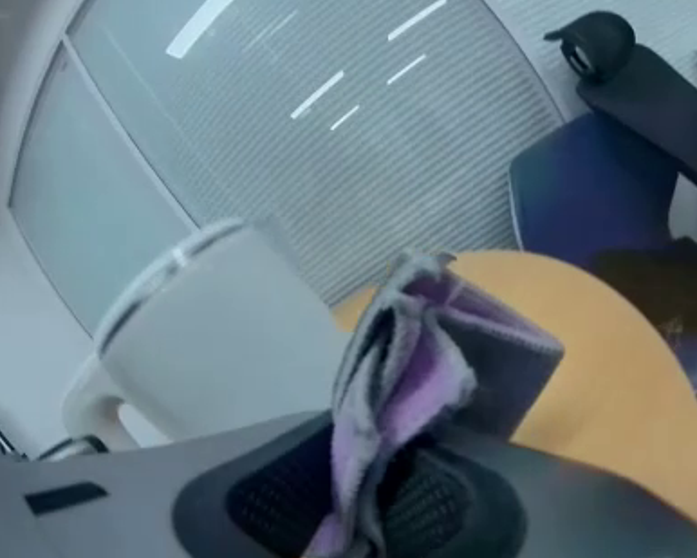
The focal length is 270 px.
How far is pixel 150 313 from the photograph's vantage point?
0.108 m

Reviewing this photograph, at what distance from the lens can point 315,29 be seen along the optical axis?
57.0cm

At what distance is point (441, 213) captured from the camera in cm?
72.1

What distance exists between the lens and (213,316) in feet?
0.395

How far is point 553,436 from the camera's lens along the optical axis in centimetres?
16.9

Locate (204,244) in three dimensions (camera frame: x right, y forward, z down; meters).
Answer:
(-0.072, 0.128, -0.017)

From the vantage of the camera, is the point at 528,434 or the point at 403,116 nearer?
the point at 528,434

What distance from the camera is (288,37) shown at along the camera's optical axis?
1.919 feet

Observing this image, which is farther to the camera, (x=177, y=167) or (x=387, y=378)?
(x=177, y=167)

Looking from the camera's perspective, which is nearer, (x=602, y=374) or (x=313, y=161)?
(x=602, y=374)

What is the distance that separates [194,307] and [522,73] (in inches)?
34.41

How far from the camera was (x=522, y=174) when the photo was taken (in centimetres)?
57.0

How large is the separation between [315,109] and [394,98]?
21.3cm

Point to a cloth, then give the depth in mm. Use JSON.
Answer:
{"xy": [394, 392], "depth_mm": 83}

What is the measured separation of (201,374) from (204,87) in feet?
2.954

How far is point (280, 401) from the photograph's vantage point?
0.133 meters

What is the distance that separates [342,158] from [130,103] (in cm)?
78.5

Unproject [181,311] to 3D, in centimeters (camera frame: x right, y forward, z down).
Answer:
(-7.6, 11.3, 1.5)
